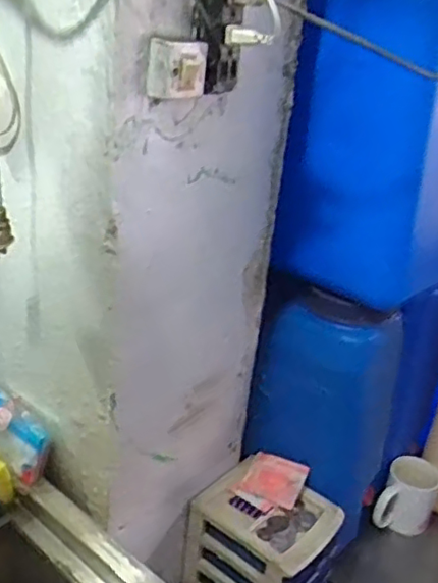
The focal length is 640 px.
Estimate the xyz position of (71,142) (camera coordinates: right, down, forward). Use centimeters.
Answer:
(-13.0, -13.2, 56.7)

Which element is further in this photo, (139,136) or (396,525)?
(396,525)

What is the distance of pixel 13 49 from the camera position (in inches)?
23.11

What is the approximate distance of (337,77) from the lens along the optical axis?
0.717 m

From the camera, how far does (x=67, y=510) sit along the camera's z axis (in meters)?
0.708

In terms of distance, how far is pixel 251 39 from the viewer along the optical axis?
1.736ft

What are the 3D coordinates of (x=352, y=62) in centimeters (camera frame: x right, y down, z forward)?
(14.7, -25.1, 69.4)

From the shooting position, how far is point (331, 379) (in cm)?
87.7

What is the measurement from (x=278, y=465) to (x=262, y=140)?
47.5 centimetres

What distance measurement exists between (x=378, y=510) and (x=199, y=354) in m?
0.541

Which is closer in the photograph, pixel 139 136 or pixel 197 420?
pixel 139 136

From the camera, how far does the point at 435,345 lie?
1.041 m

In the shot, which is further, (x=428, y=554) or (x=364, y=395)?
(x=428, y=554)

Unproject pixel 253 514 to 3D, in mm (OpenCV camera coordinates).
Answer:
(47, 302, 875)

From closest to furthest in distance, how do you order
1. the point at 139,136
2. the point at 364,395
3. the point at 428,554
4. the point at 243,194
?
1. the point at 139,136
2. the point at 243,194
3. the point at 364,395
4. the point at 428,554

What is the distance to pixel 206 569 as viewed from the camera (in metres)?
0.906

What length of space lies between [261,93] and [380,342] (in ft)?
1.197

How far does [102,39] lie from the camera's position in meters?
0.498

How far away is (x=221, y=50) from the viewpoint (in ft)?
1.788

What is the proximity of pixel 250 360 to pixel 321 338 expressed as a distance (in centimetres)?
10.0

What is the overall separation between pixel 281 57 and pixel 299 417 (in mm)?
495

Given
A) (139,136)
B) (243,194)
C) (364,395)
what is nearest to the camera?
(139,136)

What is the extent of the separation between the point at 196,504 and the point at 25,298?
1.226 feet
